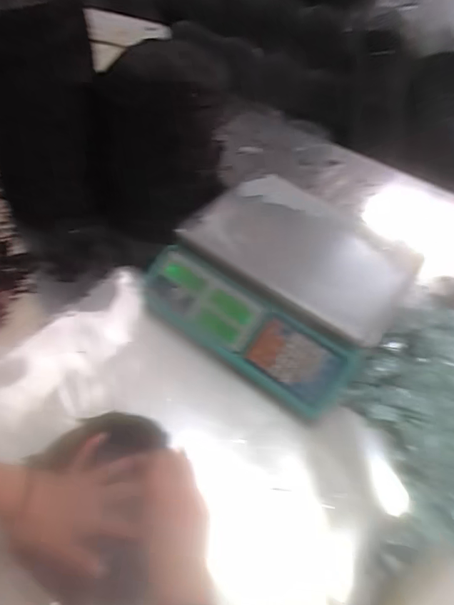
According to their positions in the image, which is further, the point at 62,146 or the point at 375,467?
the point at 62,146

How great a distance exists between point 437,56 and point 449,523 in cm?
125.1

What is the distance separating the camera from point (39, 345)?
0.618m

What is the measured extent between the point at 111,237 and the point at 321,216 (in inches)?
14.13

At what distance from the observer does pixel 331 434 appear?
562mm

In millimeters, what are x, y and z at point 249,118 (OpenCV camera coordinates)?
(51, -425, 1021)

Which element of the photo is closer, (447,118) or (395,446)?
(395,446)

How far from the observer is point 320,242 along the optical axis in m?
0.694

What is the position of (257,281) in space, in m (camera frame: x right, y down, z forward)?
(0.042, -0.030, 0.618)

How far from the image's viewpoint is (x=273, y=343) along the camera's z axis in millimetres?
599

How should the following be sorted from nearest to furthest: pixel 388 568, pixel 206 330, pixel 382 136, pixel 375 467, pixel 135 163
pixel 388 568, pixel 375 467, pixel 206 330, pixel 135 163, pixel 382 136

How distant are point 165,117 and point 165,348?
0.339 m

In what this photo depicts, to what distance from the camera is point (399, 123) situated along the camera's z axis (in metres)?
1.460

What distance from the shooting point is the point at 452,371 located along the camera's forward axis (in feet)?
2.046

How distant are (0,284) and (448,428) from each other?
67.8 cm

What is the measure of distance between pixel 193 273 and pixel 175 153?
199 mm

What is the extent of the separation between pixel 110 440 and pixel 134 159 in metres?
0.432

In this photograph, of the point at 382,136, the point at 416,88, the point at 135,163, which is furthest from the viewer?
the point at 382,136

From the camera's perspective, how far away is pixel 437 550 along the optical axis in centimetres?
49.9

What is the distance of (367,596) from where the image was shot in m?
0.475

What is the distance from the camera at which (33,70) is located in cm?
60.1

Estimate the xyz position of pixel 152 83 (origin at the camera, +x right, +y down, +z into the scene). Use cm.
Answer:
(-11.2, -32.6, 65.4)
